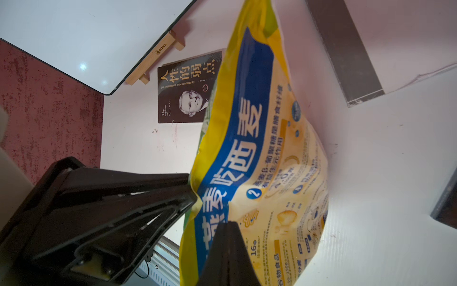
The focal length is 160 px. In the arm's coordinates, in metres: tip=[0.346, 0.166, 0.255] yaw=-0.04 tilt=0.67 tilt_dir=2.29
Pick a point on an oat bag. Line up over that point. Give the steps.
Oat bag: at (257, 180)
Spot straight below the gripper: (288, 169)
Offset right in the picture ≈ 0.010 m (measured in the arm's xy plane; from this camera angle, the point appears left of the landing spot)
Offset up in the picture ≈ 0.024 m (measured in the arm's xy plane; from this camera angle, the point appears below the landing spot)
Picture right, in the arm's axes = (cos(yaw), sin(yaw)) = (cos(-0.04), sin(-0.04)) = (0.999, -0.040)
Picture up, in the arm's axes = (-sin(yaw), cos(yaw)) = (0.040, 0.999)
Move = offset right · picture right + offset up · picture up = 0.010 · (0.999, -0.040) + 0.024 · (0.040, 0.999) = (0.011, 0.024) m
Target = tip + move = (0.346, 0.166) + (0.011, 0.024) = (0.357, 0.190) m
Length of the move = √(0.011² + 0.024²) = 0.026 m
Lined up to begin with (within 0.02 m)? 0.026 ≥ 0.02, so no
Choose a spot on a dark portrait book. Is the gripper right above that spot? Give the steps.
Dark portrait book: at (186, 79)
Spot straight below the gripper: (288, 169)
Offset right in the picture ≈ -0.236 m
Offset up in the picture ≈ 0.195 m
Picture right, in the arm's axes = (cos(yaw), sin(yaw)) = (cos(-0.04), sin(-0.04)) = (0.999, -0.040)
Picture up, in the arm's axes = (-sin(yaw), cos(yaw)) = (0.040, 0.999)
Move = offset right · picture right + offset up · picture up = -0.236 · (0.999, -0.040) + 0.195 · (0.040, 0.999) = (-0.228, 0.204) m
Target = tip + move = (0.346, 0.166) + (-0.228, 0.204) = (0.118, 0.370) m
Length of the move = √((-0.228)² + 0.204²) = 0.306 m
Lined up (within 0.02 m)? 0.306 ≥ 0.02, so no
